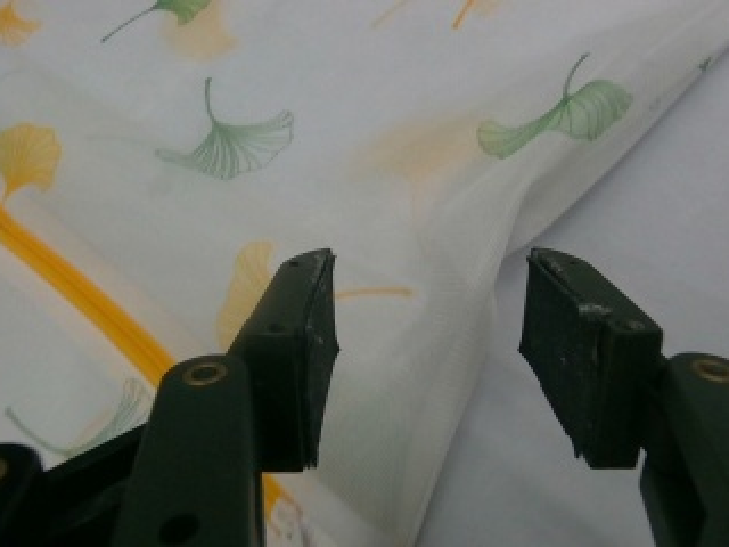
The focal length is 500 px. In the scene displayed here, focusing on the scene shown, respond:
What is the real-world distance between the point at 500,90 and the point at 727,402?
151 millimetres

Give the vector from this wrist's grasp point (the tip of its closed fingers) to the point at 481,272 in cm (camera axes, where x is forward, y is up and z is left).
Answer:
(3.8, 0.7, -1.9)

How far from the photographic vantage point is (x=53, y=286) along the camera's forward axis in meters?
0.197

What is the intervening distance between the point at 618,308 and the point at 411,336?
0.084m

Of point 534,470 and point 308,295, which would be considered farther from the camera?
point 534,470

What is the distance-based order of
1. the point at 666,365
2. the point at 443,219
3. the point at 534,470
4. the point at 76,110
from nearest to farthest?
the point at 666,365 → the point at 534,470 → the point at 443,219 → the point at 76,110

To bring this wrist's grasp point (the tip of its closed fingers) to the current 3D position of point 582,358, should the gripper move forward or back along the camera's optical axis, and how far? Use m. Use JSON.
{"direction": "back", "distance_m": 0.036}

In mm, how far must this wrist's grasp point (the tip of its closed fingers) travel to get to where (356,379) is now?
52

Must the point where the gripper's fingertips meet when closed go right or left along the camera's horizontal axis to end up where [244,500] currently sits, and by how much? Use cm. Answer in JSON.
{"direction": "left", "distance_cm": 3.0}

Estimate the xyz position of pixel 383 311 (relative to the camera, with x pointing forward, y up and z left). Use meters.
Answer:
(0.159, -0.012, -0.007)

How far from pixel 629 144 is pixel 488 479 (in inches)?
4.61

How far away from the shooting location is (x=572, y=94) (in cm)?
17.3

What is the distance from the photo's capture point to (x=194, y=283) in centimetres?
18.2

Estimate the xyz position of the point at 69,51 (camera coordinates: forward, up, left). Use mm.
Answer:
(264, 114, 150)

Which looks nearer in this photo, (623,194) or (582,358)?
(582,358)

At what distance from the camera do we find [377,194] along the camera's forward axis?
0.585 ft

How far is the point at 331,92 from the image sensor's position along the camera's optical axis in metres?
0.205

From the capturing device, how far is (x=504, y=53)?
0.189 meters

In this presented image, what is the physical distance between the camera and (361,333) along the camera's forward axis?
0.158 m

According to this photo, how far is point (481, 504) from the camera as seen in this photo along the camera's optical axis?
0.432ft

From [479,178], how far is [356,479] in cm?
10.5

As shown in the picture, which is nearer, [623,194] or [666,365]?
[666,365]

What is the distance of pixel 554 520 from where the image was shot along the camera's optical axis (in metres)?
0.125

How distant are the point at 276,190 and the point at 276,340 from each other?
12.6cm

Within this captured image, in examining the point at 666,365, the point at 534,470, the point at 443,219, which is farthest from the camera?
the point at 443,219

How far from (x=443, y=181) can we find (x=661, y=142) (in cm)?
7.4

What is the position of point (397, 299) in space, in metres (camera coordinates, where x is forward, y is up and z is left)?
(0.159, -0.008, -0.011)
